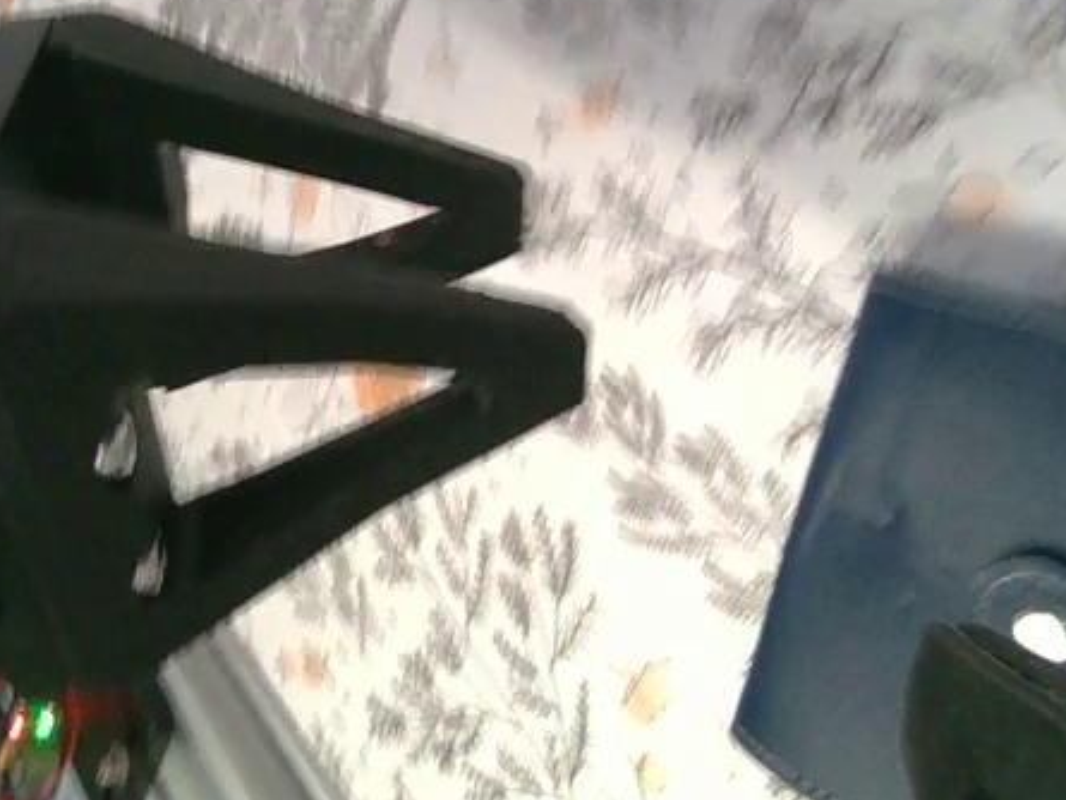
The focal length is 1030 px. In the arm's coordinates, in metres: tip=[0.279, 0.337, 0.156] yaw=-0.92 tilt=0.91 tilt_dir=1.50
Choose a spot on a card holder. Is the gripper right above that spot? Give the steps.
Card holder: at (1062, 487)
Where the gripper would land: (965, 549)
Gap right in the image ≈ 0.015 m
Gap up in the image ≈ 0.012 m
Image right, in the arm's axes = (cos(yaw), sin(yaw)) = (cos(-0.92), sin(-0.92)) = (0.606, -0.796)
Image up, in the arm's axes = (-sin(yaw), cos(yaw)) = (0.796, 0.606)
Move = gap right · image right + gap up · image up = 0.015 · (0.606, -0.796) + 0.012 · (0.796, 0.606) = (0.019, -0.005) m
Target = tip + move = (0.279, 0.337) + (0.019, -0.005) = (0.298, 0.332) m
Distance to move = √(0.019² + (-0.005)²) = 0.01965 m
Lined up (within 0.02 m)? 0.01965 < 0.02, so yes
